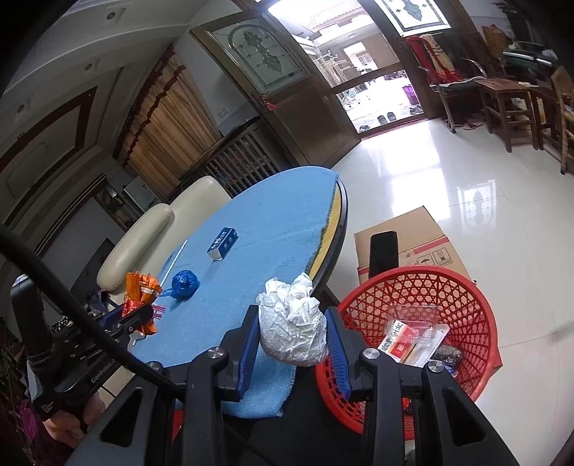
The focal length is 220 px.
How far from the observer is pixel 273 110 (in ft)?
5.480

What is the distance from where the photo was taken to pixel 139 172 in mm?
3657

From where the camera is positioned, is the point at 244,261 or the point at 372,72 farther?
the point at 372,72

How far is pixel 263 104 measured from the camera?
1621 millimetres

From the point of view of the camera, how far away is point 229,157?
225.8 cm

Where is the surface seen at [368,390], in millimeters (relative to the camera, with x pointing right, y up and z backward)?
(27, -48, -62)

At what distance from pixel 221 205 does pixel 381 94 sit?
8.309 feet

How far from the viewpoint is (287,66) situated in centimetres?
161.5

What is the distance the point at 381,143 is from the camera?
6.630ft

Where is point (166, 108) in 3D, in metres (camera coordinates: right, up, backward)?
(-1.904, 2.230, -2.449)

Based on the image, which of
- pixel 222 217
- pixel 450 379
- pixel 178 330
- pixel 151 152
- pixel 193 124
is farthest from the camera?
pixel 151 152

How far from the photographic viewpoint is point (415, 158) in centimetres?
147.9

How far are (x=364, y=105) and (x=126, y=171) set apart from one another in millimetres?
4841

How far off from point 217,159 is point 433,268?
257.0cm

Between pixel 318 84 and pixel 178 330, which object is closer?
pixel 178 330

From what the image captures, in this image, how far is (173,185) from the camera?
3755 millimetres

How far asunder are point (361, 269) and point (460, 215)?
2.778 ft

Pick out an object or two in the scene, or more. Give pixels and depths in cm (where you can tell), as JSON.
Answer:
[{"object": "red basket", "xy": [477, 308]}, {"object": "cardboard box", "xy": [423, 236], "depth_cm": 46.2}, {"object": "dark phone", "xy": [382, 251], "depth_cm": 50.2}, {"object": "crumpled white paper ball", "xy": [292, 329], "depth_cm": 10.9}, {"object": "clear plastic wrapper", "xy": [416, 315]}]
